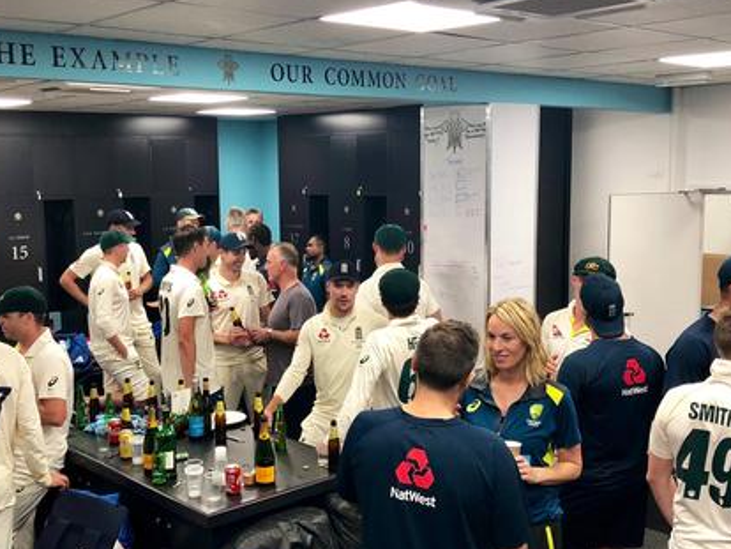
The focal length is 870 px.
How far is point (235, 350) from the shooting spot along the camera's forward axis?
17.9ft

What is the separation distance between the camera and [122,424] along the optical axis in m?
3.90

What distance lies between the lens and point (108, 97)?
7.14 m

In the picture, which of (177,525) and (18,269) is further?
(18,269)

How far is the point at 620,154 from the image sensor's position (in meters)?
8.82

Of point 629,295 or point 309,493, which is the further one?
point 629,295

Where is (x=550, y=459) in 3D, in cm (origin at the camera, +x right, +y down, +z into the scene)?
(61, 62, 290)

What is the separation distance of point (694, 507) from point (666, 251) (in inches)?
239

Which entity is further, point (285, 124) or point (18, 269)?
point (285, 124)

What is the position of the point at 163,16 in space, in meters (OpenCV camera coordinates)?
(-0.96, -1.22, 4.10)

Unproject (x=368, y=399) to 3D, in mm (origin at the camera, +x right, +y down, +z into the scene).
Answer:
(9, 497, 3435)

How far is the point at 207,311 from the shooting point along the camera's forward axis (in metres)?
5.11

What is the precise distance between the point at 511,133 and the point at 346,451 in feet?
18.3

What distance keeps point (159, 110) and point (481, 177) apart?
11.1 ft

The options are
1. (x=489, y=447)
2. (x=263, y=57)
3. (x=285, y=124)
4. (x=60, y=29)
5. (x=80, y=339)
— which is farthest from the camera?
(x=285, y=124)

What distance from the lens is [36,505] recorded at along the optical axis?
11.9ft

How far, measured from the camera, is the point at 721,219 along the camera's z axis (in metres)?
9.55

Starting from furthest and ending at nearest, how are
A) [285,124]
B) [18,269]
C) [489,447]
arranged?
1. [285,124]
2. [18,269]
3. [489,447]

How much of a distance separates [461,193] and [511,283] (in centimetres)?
90

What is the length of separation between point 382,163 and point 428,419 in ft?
22.6

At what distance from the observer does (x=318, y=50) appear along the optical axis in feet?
17.7

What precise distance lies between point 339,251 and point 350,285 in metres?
5.06

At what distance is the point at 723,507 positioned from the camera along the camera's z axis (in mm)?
2576
